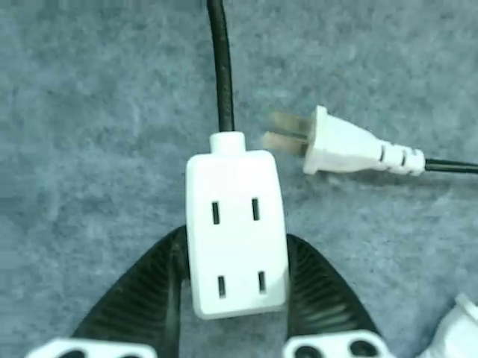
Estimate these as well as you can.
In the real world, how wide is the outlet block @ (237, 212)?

0.033 m

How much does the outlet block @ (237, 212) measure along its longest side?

0.061 m

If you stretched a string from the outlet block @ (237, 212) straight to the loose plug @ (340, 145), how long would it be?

0.056 m

